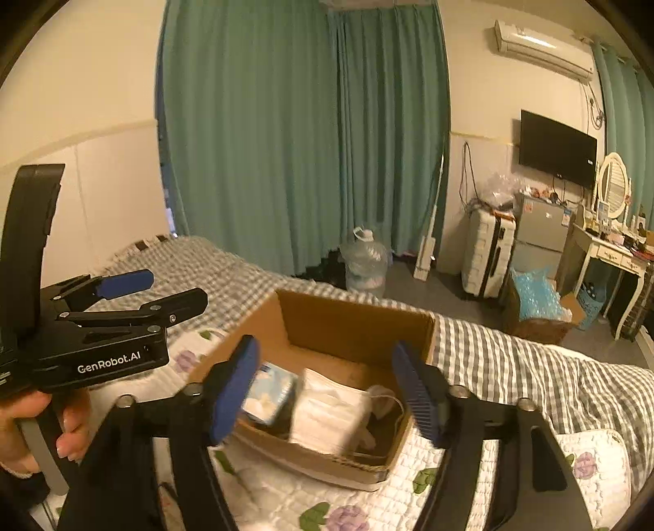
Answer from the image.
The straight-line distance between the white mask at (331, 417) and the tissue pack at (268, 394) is 8.6cm.
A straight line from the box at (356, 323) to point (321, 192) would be 170.7cm long.
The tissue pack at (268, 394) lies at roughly 26.0cm from the camera.
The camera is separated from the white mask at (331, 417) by 21.2cm.
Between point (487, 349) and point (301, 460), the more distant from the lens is point (487, 349).
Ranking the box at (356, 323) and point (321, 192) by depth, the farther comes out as point (321, 192).
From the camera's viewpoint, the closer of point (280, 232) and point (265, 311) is point (265, 311).
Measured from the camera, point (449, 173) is 165.8cm away.
